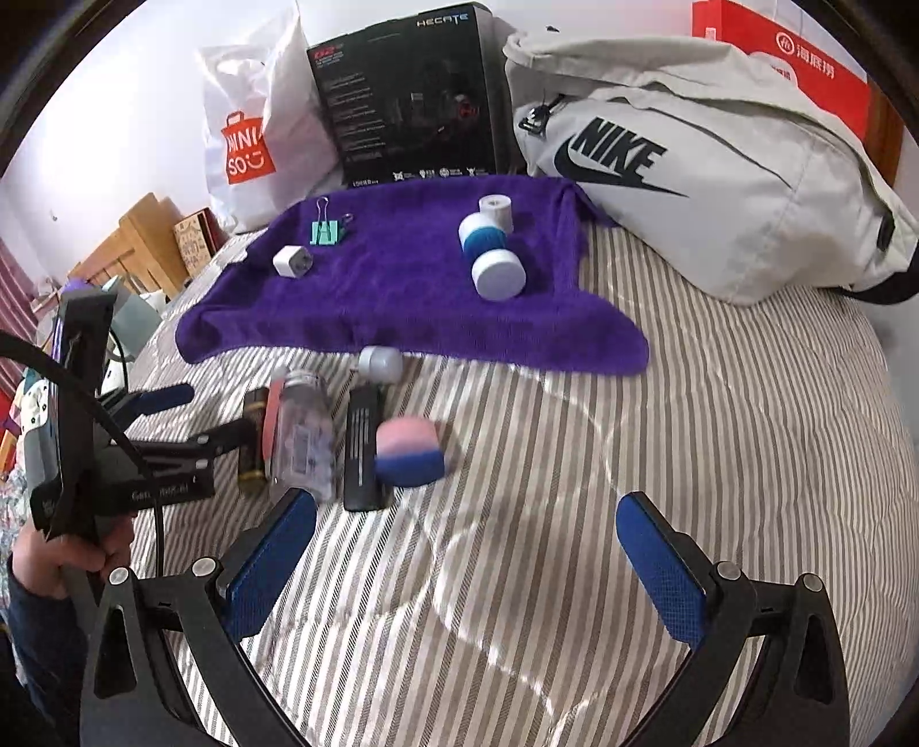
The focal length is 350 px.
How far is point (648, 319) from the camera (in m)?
0.226
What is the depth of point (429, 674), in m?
0.125
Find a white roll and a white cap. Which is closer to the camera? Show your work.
White roll: pixel (495, 205), depth ~ 27.5 cm
White cap: pixel (499, 276), depth ~ 22.9 cm
Compare the depths: 22.9 < 27.5
Closer to the camera: white cap
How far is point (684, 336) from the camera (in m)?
0.214
